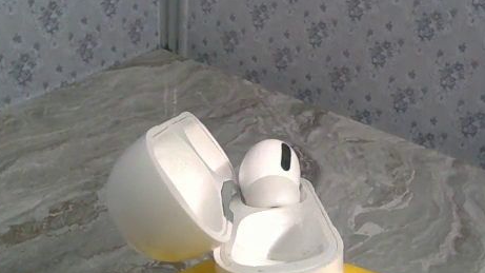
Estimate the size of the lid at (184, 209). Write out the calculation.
True size ≈ 2.1 cm
Endpoints: (138, 140), (211, 250)
Apparent size = √((211 − 138)² + (250 − 140)²) = 132 px
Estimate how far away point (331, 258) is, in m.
0.063
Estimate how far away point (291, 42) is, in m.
0.753
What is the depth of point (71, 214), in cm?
42.6
